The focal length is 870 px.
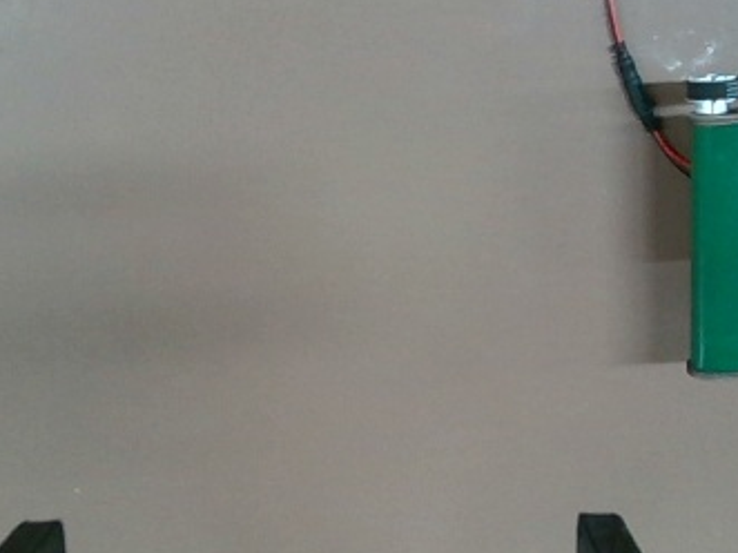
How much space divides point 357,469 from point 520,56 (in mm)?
305

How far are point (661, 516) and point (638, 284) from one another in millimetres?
176

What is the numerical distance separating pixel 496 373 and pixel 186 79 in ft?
0.930

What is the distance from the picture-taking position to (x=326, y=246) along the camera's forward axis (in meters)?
0.572

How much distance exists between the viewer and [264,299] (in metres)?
0.585

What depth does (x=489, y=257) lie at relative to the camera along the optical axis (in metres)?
0.571

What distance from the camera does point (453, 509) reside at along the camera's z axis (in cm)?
62.9

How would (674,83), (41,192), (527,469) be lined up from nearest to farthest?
1. (674,83)
2. (41,192)
3. (527,469)

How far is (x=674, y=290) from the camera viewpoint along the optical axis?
57.4 cm

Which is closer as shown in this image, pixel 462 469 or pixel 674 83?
pixel 674 83

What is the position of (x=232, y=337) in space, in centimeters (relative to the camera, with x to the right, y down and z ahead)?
(-9.2, 4.1, 59.4)

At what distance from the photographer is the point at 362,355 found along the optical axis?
595mm

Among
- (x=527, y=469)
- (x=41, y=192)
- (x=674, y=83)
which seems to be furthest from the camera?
(x=527, y=469)

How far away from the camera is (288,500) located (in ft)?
2.071

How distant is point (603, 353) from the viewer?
58.9cm

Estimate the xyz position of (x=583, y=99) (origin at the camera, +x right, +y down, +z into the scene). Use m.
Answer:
(0.135, -0.112, 0.537)

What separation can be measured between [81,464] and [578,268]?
1.227 feet

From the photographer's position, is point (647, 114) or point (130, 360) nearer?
point (647, 114)

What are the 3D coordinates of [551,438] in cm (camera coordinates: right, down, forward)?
(12.8, 11.2, 60.9)

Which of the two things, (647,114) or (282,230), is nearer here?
(647,114)

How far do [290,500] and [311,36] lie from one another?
1.067 ft

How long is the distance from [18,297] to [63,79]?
0.502 feet

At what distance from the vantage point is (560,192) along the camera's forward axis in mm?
556
